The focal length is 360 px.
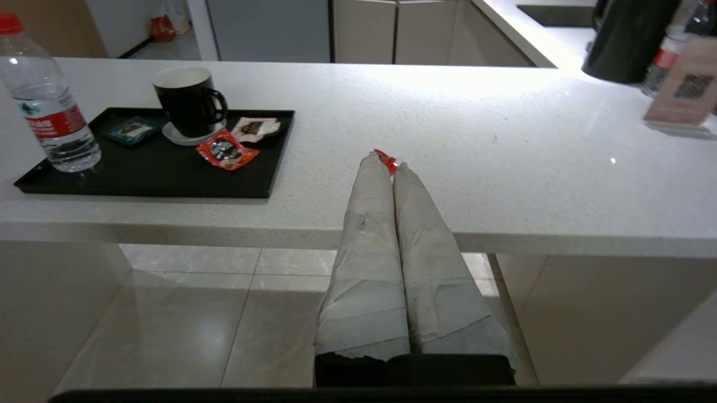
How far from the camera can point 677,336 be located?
689 millimetres

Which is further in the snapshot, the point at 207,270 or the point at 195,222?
the point at 207,270

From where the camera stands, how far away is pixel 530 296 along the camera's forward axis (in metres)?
1.19

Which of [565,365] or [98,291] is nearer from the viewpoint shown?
[565,365]

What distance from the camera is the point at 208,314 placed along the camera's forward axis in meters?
1.32

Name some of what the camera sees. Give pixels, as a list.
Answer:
- counter sachet (387, 161)

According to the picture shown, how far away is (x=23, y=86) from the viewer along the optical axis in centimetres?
44.7

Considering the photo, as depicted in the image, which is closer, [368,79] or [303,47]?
[368,79]

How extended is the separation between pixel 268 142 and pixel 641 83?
897mm

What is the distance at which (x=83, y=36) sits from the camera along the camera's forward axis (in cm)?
266.3

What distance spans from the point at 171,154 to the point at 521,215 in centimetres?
54.0

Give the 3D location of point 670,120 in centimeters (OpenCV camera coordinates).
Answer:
(61.3, -16.2, 70.0)

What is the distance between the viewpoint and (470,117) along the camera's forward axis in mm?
699

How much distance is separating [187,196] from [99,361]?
3.522 ft

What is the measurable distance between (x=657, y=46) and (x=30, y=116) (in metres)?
1.20

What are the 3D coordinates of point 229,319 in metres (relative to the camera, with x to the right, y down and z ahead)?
(-0.471, 0.427, 1.306)

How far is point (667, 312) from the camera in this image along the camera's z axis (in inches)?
27.47

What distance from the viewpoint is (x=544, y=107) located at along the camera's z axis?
743 mm
